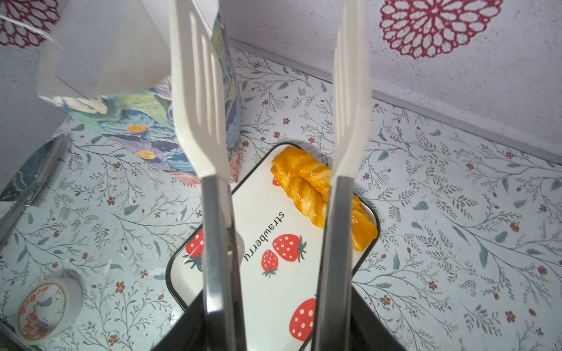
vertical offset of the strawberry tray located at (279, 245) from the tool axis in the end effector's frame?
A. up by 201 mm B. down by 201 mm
B. down by 201 mm
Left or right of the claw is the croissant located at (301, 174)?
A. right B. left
A. right
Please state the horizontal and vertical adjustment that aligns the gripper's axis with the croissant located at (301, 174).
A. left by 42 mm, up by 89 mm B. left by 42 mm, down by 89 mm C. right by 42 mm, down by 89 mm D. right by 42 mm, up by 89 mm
C. right by 42 mm, down by 89 mm
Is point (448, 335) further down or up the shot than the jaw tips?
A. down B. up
A. down
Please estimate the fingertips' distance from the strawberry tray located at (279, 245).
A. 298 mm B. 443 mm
A. 298 mm
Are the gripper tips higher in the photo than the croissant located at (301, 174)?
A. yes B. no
B. no
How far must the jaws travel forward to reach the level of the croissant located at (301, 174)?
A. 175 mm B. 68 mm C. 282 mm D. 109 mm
C. 282 mm
